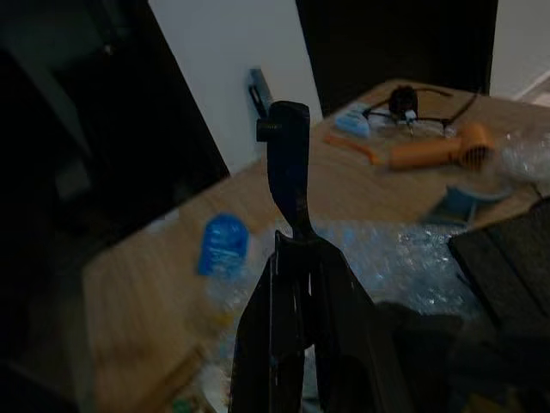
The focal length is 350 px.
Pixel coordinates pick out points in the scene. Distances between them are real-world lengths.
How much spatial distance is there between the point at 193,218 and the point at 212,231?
0.137m

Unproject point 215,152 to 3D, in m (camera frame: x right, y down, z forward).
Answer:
(-0.154, -0.127, 0.882)

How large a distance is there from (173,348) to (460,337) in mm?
284

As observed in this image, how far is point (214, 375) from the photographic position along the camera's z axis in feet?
1.032

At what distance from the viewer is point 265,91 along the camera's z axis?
84.7cm

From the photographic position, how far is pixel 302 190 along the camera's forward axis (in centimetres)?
9.6

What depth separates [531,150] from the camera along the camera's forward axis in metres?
0.350

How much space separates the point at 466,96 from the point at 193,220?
0.453 meters

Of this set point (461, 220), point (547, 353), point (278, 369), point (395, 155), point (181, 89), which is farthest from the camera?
point (181, 89)

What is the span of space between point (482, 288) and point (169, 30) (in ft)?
2.439

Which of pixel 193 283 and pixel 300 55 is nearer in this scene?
pixel 193 283

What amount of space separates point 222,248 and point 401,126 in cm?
32.7

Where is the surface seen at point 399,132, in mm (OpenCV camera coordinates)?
(185, -105, 517)

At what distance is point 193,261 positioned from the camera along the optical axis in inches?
17.74

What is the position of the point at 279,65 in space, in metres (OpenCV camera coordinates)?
(0.010, -0.344, 0.871)

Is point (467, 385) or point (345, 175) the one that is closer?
point (467, 385)

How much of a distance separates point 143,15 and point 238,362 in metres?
0.793

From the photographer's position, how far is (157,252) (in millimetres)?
494

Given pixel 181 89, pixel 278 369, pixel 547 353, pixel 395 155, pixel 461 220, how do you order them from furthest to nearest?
1. pixel 181 89
2. pixel 395 155
3. pixel 461 220
4. pixel 547 353
5. pixel 278 369

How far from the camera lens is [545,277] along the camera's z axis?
202mm

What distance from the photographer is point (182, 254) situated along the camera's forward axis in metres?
0.472

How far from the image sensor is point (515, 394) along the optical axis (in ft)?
0.513

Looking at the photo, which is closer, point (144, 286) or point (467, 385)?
point (467, 385)
